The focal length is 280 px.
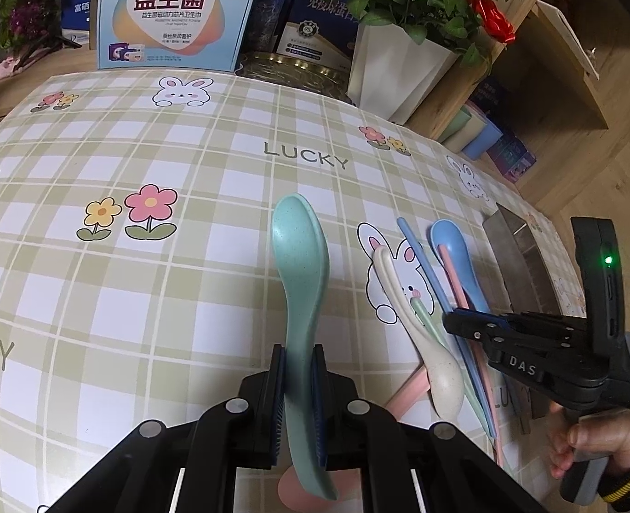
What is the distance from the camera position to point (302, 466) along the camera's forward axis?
0.09 meters

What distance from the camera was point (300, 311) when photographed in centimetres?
12.0

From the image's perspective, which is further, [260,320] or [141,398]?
[260,320]

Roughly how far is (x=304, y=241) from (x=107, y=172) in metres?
0.19

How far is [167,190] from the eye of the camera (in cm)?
19.6

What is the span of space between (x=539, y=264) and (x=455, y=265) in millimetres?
203

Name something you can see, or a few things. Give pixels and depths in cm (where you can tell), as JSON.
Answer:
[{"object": "blue box", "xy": [177, 19]}, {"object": "checked cloth", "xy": [207, 272], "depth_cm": 17.3}]

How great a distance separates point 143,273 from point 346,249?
152mm

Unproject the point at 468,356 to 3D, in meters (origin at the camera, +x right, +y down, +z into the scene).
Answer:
(0.138, 0.085, 0.214)

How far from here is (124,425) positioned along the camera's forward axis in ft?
0.34

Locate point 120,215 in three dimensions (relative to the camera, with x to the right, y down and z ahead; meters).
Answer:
(-0.140, -0.033, 0.170)

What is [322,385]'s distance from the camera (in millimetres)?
86

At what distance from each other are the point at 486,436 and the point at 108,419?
0.28 m

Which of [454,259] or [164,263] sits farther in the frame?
[454,259]

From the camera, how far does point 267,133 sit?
11.02 inches

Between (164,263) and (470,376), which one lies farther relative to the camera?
(470,376)

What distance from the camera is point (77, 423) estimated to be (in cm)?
9.2

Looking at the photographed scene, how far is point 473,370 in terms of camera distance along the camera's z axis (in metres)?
0.21
